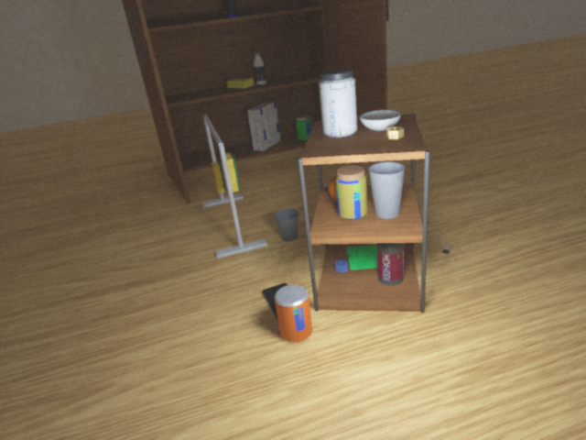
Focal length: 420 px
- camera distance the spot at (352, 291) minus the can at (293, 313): 16.1 centimetres.
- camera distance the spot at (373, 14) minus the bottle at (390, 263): 63.8 centimetres.
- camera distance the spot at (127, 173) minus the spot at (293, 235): 81.3 centimetres.
